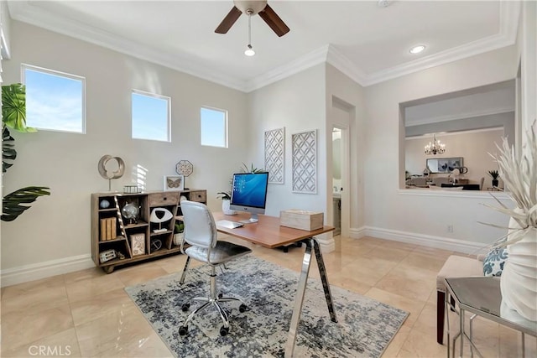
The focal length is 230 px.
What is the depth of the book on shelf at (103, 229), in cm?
282.4
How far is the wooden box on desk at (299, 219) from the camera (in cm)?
185.5
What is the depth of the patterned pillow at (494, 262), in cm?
153.8
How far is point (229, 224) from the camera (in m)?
2.115
